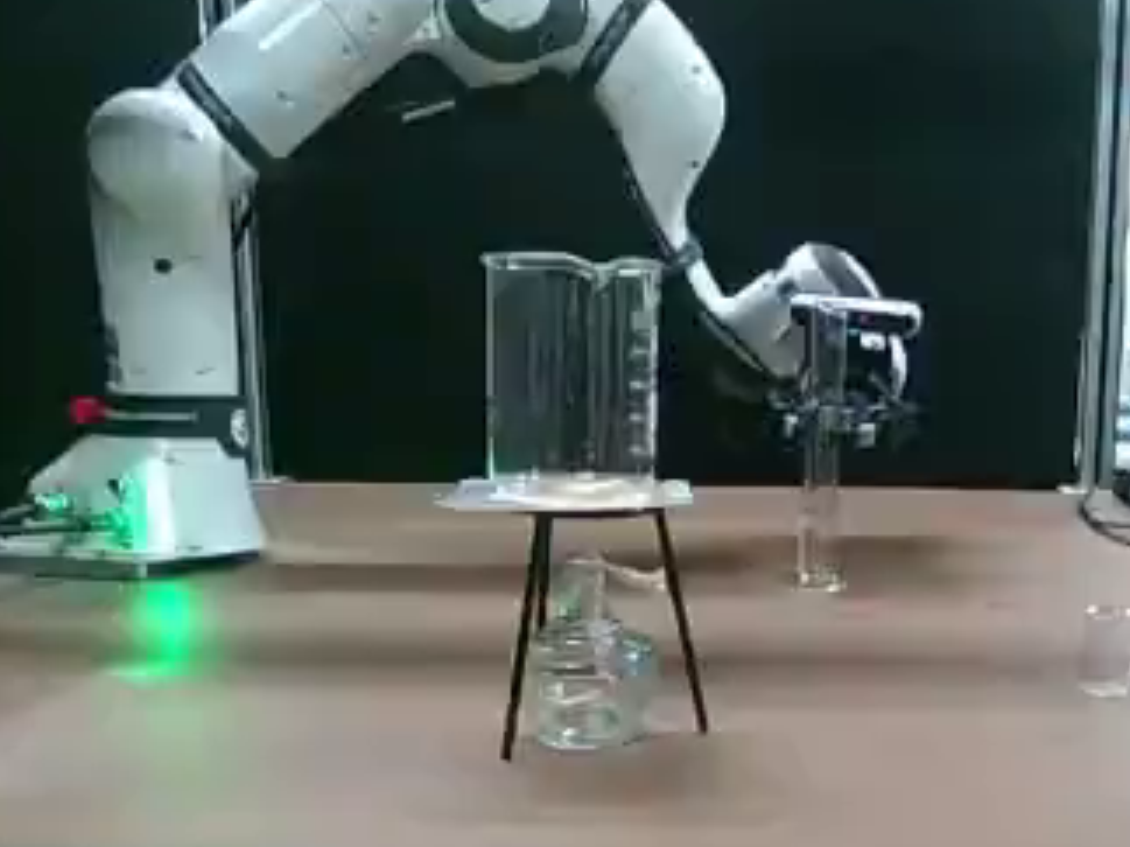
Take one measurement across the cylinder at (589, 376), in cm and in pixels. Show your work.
Real size: about 8.6 cm
Edge pixels: (488, 376), (655, 376)
Apparent size = 655 - 488 = 167 px
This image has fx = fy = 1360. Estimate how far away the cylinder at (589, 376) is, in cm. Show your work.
Distance from the camera = focal length * real size / apparent size = 1360 * 8.6 / 167 = 70.0 cm
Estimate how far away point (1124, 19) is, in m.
1.689
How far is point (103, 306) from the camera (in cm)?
115.2
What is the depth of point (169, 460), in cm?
116.2
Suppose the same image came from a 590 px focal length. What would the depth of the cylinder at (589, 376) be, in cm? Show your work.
Distance from the camera = focal length * real size / apparent size = 590 * 8.6 / 167 = 30.4 cm
